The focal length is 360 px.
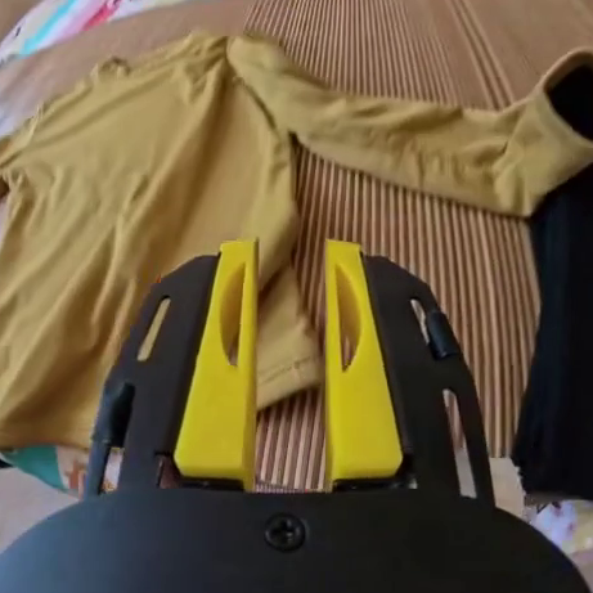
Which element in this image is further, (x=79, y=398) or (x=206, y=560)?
(x=79, y=398)

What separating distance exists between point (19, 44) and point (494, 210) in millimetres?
1507

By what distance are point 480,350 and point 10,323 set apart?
50.1cm

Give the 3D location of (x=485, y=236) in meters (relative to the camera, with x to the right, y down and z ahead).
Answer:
(0.180, -0.054, 0.315)

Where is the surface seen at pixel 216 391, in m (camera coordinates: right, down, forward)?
(-0.017, 0.020, 0.074)

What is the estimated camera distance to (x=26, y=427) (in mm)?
294

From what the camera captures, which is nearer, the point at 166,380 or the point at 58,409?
the point at 166,380

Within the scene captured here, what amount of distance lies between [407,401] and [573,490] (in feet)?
0.799

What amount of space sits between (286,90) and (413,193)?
0.196 metres

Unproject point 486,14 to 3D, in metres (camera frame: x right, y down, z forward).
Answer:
(0.335, -0.470, 0.450)

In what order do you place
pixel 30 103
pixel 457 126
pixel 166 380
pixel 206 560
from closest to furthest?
pixel 206 560
pixel 166 380
pixel 457 126
pixel 30 103

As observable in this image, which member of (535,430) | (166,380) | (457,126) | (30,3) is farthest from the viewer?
(30,3)

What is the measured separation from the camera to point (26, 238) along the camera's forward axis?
1.344 ft

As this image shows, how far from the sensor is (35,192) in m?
0.441

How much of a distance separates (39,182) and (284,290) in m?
0.436

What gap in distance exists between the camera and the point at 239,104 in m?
0.426

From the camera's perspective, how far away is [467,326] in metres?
0.289

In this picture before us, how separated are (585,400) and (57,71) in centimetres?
107.7

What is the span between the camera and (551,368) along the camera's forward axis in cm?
23.3

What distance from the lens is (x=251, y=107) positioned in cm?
41.8

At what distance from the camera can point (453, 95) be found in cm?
39.0

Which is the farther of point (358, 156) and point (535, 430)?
point (358, 156)

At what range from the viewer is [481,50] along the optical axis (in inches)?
16.37
